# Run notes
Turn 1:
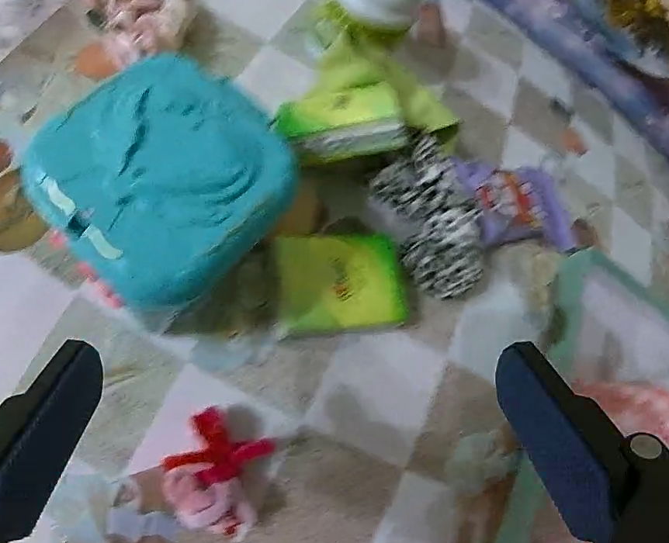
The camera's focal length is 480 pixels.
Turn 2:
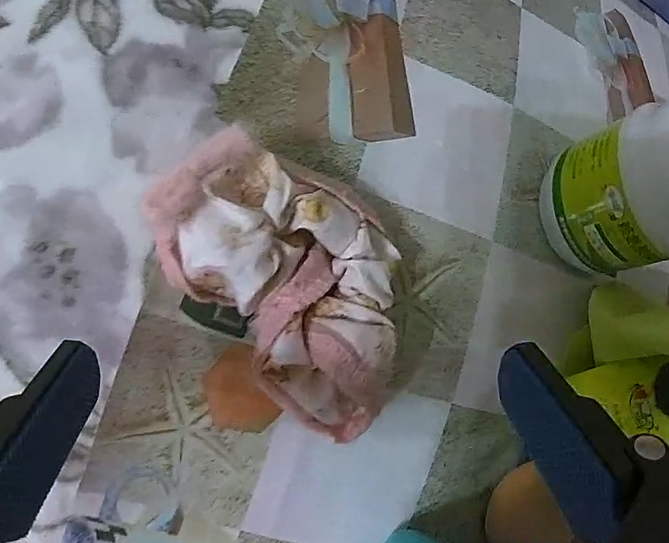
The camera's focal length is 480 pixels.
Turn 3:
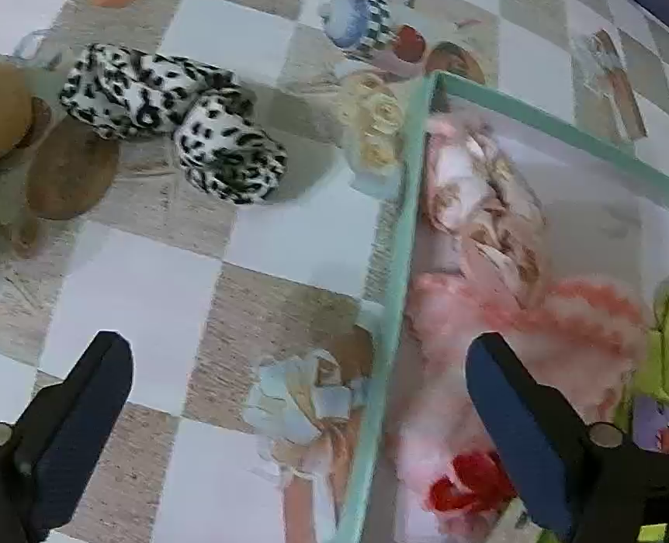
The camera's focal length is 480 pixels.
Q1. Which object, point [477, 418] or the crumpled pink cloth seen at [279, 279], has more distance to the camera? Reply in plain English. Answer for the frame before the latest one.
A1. Point [477, 418], I'd say.

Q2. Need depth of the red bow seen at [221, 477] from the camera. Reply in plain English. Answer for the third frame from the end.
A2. It's about 18.3 cm away.

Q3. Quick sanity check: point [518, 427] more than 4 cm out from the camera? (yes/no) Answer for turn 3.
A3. yes

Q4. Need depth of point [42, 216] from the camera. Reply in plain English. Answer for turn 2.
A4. It's 14.6 cm away.

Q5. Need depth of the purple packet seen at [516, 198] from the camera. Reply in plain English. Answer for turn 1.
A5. 28.6 cm.

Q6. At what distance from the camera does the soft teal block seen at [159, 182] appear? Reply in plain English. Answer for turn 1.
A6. Its depth is about 13.9 cm.

